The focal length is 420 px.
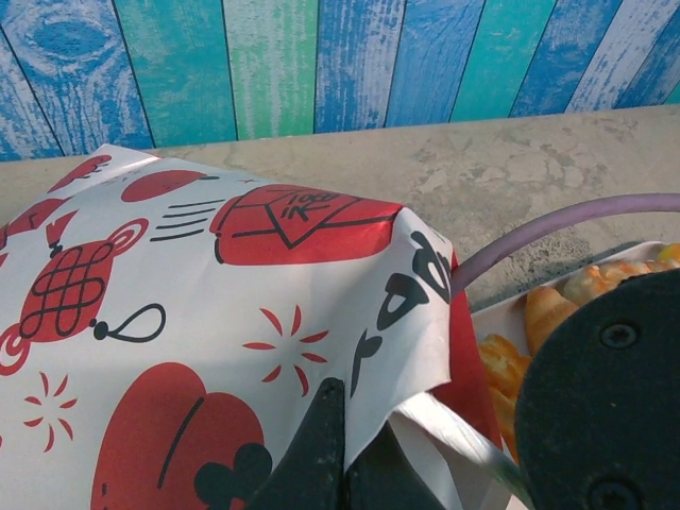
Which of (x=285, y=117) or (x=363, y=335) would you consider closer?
(x=363, y=335)

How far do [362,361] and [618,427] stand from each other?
1.91 inches

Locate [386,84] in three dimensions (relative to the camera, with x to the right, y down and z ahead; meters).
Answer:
(0.054, -0.207, 0.502)

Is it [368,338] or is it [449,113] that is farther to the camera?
[449,113]

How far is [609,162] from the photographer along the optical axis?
0.524 meters

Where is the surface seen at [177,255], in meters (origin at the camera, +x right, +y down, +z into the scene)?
(-0.059, 0.000, 0.150)

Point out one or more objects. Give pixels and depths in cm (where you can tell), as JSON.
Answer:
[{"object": "bag", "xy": [192, 308], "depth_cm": 13.8}, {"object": "purple cable", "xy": [553, 225]}]

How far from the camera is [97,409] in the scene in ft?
0.431

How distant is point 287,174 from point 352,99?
135 millimetres

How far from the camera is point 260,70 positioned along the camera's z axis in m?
0.449

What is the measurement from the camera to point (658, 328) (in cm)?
6.6

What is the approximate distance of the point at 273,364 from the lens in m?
0.126

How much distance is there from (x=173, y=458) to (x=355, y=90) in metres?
0.461

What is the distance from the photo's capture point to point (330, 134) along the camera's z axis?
1.669ft

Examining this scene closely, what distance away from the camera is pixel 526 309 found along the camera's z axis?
0.346 metres

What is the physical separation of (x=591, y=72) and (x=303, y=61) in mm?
409

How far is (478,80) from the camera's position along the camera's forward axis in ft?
1.745

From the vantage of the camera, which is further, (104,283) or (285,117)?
(285,117)
